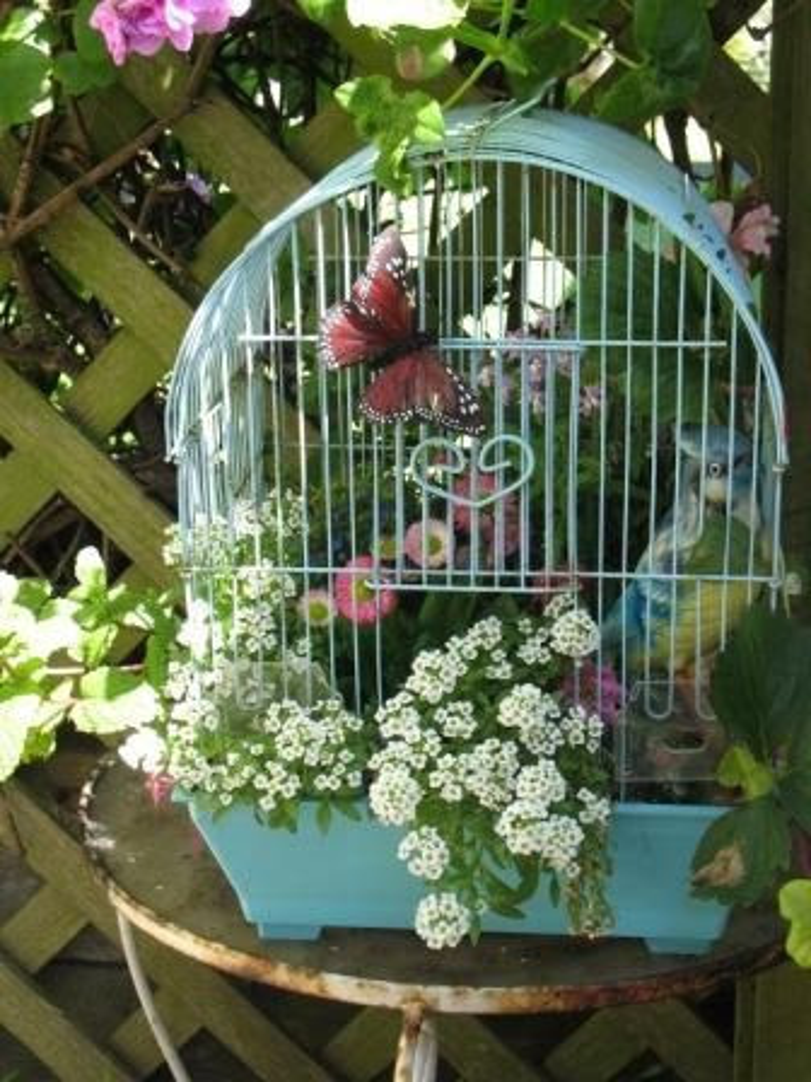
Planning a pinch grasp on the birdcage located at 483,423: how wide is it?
approx. 30 cm
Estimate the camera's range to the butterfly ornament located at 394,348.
approx. 129 cm
